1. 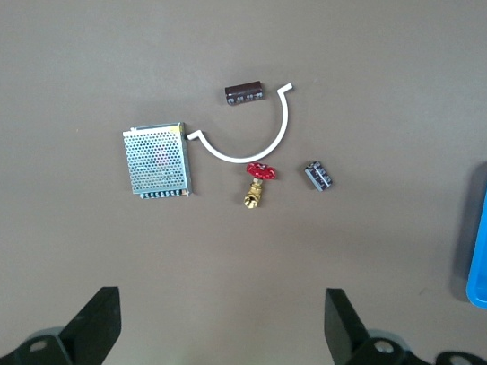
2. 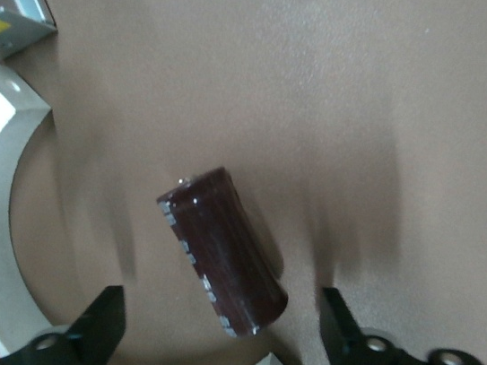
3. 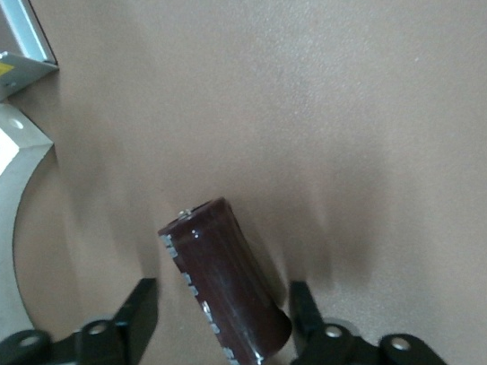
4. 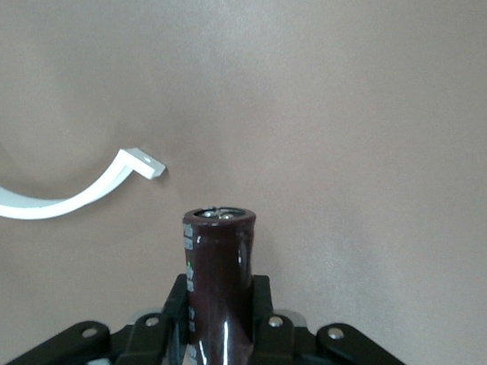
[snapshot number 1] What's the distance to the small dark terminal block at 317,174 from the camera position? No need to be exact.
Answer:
601 millimeters
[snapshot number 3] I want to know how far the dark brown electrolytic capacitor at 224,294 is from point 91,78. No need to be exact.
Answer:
112 millimeters
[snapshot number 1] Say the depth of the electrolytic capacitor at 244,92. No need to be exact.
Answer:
580 millimeters
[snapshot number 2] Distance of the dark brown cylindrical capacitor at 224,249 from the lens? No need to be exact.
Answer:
131 millimeters
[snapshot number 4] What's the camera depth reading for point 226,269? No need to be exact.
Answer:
129 millimeters
